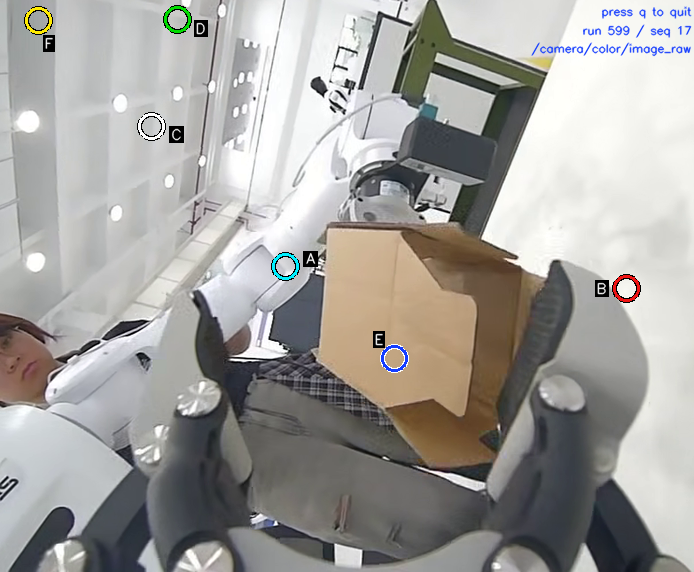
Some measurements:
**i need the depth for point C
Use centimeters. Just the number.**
604

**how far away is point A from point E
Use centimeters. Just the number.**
37

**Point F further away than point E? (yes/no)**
Yes

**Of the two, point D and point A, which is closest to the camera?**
point A

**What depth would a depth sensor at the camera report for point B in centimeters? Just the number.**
36

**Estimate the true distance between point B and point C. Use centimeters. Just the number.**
682

